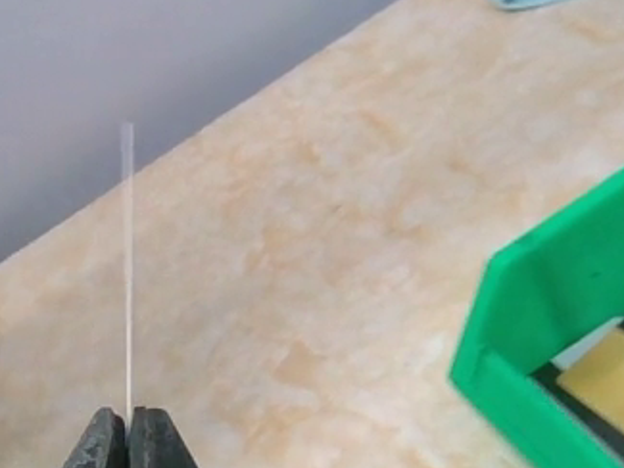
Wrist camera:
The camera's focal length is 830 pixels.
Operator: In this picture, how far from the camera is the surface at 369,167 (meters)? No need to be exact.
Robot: 0.60 m
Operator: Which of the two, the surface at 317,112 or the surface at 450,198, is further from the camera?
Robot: The surface at 317,112
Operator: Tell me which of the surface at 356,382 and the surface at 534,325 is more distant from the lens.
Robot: The surface at 356,382
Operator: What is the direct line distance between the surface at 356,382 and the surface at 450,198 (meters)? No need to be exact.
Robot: 0.14 m
